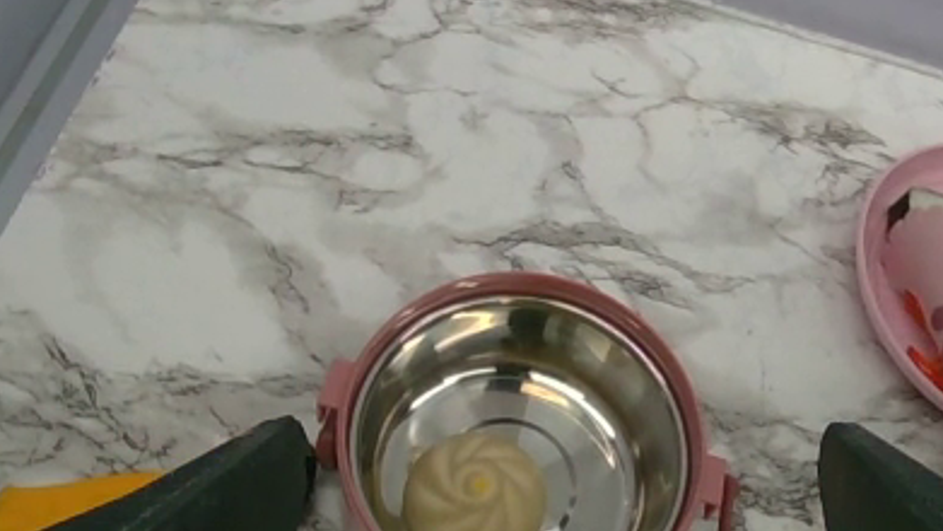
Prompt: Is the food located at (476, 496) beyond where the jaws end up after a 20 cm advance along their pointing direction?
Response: No.

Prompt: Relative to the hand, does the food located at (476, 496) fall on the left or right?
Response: Left.

